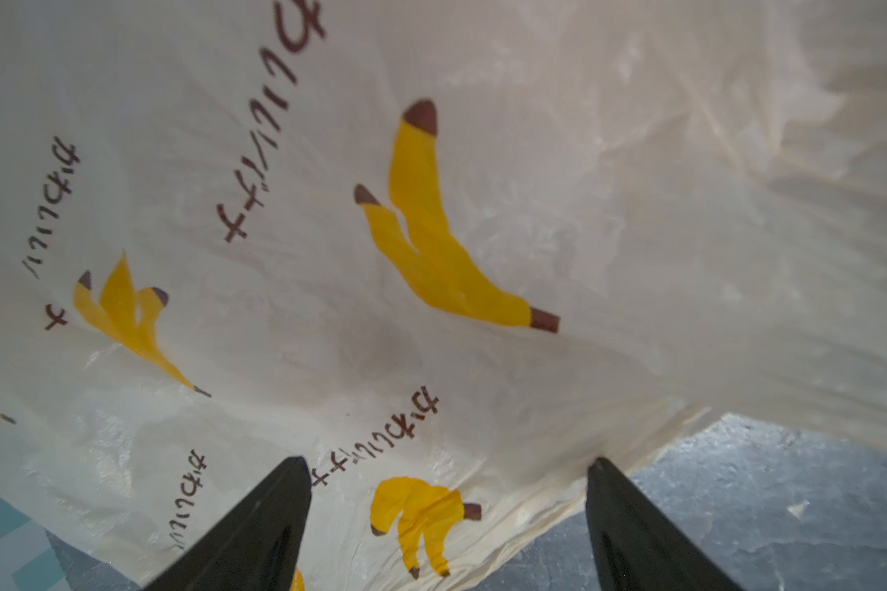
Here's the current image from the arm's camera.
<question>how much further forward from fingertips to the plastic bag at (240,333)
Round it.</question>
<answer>0.04 m.</answer>
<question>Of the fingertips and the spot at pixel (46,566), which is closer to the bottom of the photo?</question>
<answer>The spot at pixel (46,566).</answer>
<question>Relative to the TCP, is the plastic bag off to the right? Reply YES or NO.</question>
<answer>NO.</answer>
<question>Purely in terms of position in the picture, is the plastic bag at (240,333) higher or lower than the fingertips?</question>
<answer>Higher.</answer>
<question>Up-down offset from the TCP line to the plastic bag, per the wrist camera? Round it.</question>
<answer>0.02 m up.</answer>
